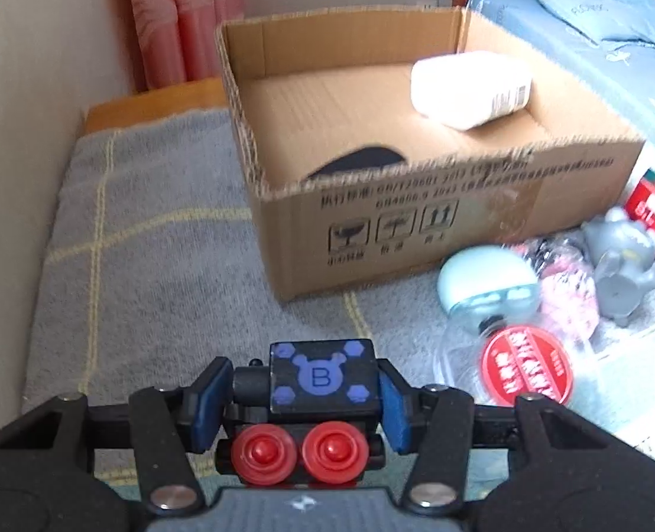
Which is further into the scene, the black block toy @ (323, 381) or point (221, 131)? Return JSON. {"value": "point (221, 131)"}
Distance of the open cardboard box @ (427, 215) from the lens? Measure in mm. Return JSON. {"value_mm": 215}
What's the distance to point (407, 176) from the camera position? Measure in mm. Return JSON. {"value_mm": 190}
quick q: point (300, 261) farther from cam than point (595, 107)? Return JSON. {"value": false}
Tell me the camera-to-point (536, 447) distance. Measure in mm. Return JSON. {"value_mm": 70}
